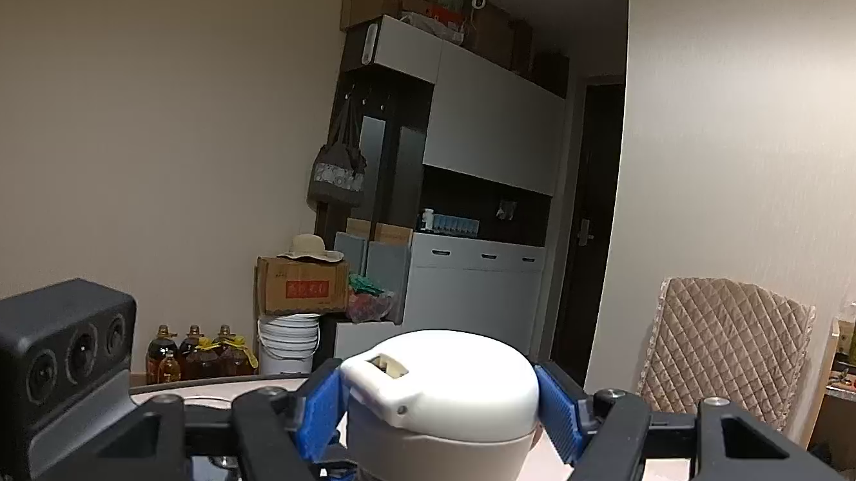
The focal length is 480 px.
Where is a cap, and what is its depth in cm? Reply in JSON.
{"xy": [438, 391], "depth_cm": 11.9}
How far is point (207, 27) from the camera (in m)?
1.935
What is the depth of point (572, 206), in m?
3.264
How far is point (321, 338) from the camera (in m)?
2.303
